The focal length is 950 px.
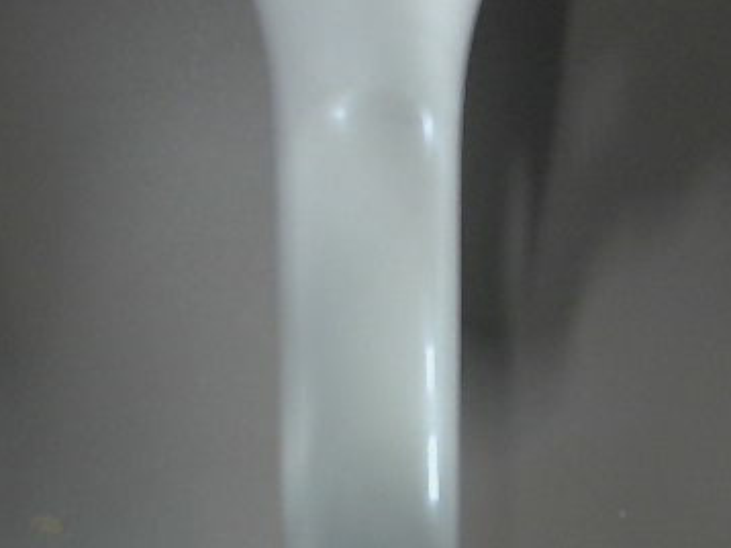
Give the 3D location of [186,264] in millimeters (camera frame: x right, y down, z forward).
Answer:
(-40, -2, 208)

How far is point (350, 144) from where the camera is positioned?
0.125 metres

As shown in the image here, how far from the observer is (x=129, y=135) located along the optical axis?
7.55 inches

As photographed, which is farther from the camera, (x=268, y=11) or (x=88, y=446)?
(x=88, y=446)

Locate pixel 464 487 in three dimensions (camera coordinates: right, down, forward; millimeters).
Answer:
(25, 55, 247)

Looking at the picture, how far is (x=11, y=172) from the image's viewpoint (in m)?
0.193

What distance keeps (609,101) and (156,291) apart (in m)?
0.105

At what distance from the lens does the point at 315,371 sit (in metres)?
0.127

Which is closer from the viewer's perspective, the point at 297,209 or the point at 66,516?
the point at 297,209

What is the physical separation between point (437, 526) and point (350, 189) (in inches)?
1.87

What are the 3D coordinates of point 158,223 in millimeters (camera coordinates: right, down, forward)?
(-45, -11, 202)

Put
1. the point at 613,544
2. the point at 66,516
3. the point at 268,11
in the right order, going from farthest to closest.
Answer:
the point at 613,544
the point at 66,516
the point at 268,11

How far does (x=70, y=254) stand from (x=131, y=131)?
32mm

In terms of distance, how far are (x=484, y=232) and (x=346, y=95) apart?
0.093m

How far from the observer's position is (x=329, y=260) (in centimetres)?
12.5

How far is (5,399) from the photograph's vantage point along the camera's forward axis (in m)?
0.220

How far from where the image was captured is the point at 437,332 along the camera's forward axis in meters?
0.128

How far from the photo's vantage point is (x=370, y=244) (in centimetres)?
12.5

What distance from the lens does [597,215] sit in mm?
212

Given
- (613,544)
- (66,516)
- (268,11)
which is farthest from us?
(613,544)

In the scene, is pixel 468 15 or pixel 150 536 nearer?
pixel 468 15

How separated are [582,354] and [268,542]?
96 mm

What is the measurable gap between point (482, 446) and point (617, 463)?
0.036 meters
